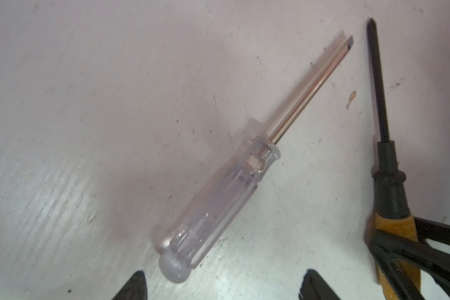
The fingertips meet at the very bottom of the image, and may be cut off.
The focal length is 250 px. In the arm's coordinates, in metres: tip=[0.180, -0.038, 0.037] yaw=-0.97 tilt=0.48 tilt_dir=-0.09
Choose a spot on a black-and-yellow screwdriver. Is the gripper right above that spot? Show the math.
Black-and-yellow screwdriver: pixel (394, 219)
Spot straight below the gripper: (201, 250)
Offset right in the picture: about 0.113 m
Offset up in the picture: about 0.006 m
Picture right, in the arm's axes = (cos(yaw), sin(yaw)) = (cos(-0.97), sin(-0.97)) = (0.565, -0.825)
Picture up, in the arm's axes = (-sin(yaw), cos(yaw)) = (0.825, 0.565)
Move = offset right * picture right + offset up * picture up = 0.113 * (0.565, -0.825) + 0.006 * (0.825, 0.565) = (0.069, -0.090) m
New position = tip + move = (0.180, -0.038) + (0.069, -0.090) = (0.249, -0.128) m
Length of the move = sqrt(0.069^2 + (-0.090)^2) = 0.113 m
Lined up (within 0.02 m)? 0.113 >= 0.02, so no
